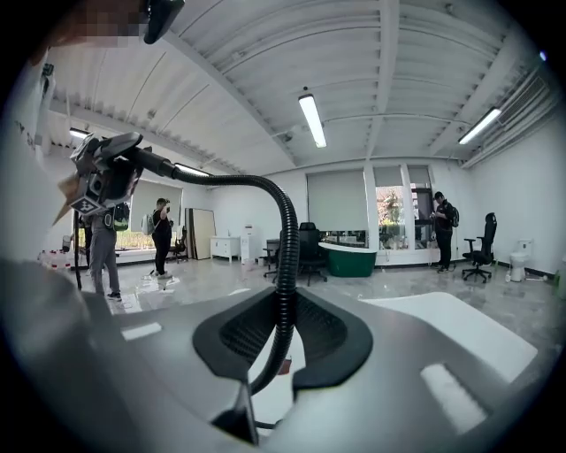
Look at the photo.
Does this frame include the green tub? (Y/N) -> Y
